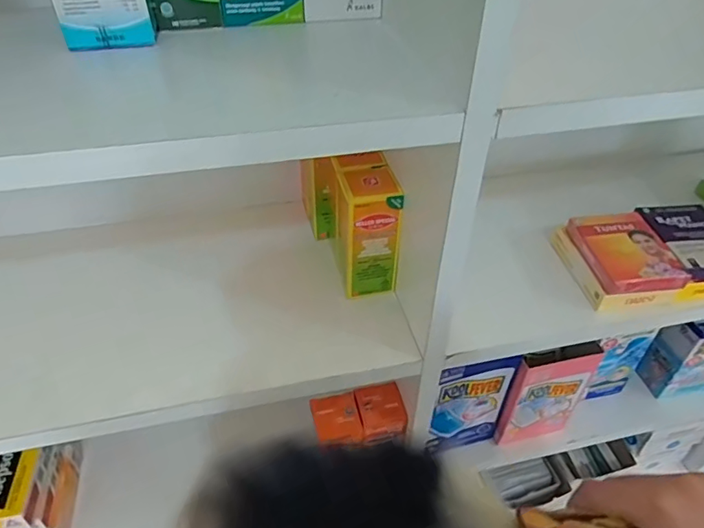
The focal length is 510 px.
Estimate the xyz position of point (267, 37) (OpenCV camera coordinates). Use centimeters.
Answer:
(-6.4, -17.2, 38.6)

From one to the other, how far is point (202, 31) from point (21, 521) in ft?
1.465

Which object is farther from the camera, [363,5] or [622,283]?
[622,283]

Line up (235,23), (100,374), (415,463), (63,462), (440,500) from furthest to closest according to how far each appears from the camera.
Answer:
1. (63,462)
2. (100,374)
3. (235,23)
4. (415,463)
5. (440,500)

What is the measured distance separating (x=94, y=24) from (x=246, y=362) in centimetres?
27.6

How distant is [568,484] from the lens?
0.720 m

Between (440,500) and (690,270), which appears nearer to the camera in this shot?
(440,500)

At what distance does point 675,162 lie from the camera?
0.609m

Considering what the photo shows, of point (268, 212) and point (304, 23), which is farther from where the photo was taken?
point (268, 212)

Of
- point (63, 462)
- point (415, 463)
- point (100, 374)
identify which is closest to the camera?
point (415, 463)

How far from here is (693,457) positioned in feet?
2.594

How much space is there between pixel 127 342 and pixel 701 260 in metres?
0.521

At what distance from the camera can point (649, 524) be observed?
0.292 meters

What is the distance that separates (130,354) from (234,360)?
3.63 inches

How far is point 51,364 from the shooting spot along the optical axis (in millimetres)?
426

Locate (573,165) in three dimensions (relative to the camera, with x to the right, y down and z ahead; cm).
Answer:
(27.4, -12.2, 62.7)

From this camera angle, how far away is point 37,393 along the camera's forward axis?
40.7 centimetres

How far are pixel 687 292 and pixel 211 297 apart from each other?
0.448 m

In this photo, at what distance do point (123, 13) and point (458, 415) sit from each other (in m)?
0.475

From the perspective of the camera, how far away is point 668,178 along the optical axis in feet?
1.995

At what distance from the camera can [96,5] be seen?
32.3cm

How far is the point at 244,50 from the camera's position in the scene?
0.383m

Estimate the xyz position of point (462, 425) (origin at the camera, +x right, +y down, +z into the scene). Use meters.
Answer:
(0.123, 0.180, 0.566)
